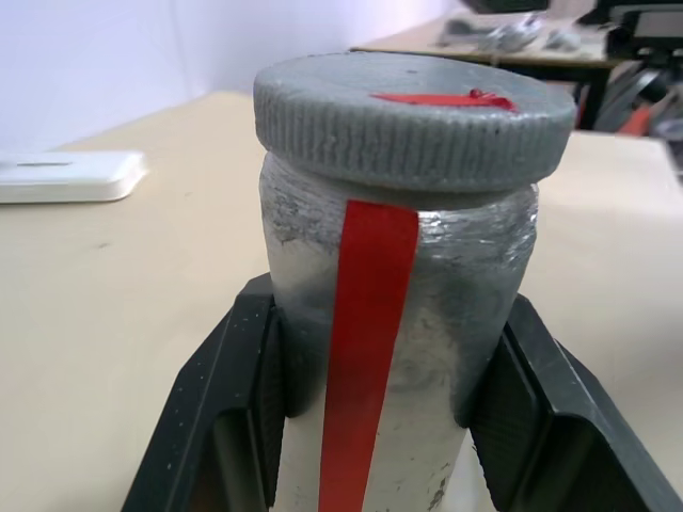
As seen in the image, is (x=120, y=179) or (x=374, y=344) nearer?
(x=374, y=344)

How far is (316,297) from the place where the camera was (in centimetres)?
6.2

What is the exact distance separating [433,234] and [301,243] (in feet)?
0.06

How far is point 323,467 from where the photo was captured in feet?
0.25

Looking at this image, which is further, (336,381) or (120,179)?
(120,179)

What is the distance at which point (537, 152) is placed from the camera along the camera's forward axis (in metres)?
0.05

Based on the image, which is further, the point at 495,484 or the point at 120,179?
the point at 120,179

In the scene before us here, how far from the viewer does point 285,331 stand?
71 mm

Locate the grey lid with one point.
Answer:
[411, 118]

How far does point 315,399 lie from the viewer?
71mm

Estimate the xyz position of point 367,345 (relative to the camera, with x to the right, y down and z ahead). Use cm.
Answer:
(0.4, 1.3, 6.1)

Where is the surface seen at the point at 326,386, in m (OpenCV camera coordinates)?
(-0.002, 0.021, 0.068)

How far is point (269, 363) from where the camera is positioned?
0.217ft

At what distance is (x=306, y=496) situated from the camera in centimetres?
8.4

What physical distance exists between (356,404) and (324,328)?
14 mm

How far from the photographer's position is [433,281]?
0.06 meters

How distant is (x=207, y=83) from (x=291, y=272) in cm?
84.9

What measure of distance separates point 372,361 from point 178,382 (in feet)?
0.09
